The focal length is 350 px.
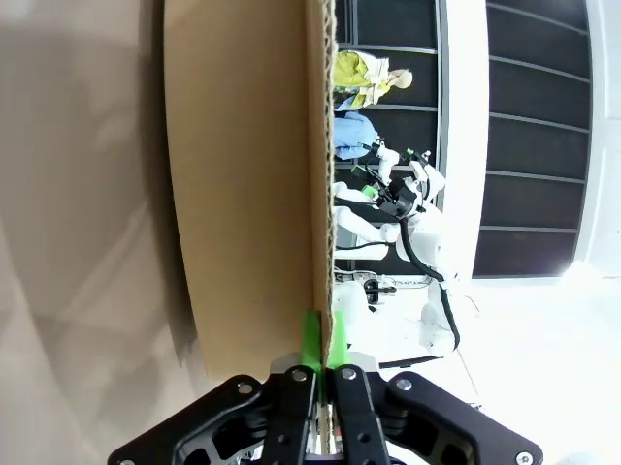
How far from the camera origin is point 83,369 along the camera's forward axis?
0.155m

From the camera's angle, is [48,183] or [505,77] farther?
[505,77]

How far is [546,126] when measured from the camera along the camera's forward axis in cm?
441.8

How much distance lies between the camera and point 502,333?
4352mm

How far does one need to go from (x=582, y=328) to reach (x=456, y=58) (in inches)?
173.22

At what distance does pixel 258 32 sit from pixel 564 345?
5.493 m

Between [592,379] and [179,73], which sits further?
[592,379]

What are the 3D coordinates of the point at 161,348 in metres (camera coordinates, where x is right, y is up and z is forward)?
(-0.117, -0.087, 0.252)

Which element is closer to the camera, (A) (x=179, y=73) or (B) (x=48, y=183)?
(B) (x=48, y=183)

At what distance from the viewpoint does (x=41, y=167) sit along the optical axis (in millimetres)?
125

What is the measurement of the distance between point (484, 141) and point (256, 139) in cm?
512.2

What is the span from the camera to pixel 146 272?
23.3 cm

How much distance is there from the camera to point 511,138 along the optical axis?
4.496m

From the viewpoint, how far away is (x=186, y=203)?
8.96 inches

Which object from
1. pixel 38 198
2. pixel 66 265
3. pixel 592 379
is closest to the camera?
pixel 38 198

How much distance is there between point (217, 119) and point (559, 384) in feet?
16.365

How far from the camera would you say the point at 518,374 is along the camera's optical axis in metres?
3.716

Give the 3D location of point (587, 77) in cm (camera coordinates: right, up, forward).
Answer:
(465.2, 269.0, 411.3)

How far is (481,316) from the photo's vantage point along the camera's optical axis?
4.697 meters

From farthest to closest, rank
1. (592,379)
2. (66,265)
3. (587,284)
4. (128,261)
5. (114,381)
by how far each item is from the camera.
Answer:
(587,284) > (592,379) > (128,261) > (114,381) > (66,265)

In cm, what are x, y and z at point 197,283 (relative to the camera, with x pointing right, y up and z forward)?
(-8.3, -3.3, 24.7)

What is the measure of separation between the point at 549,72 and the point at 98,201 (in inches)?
240.23

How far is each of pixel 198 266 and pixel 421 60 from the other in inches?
194.32
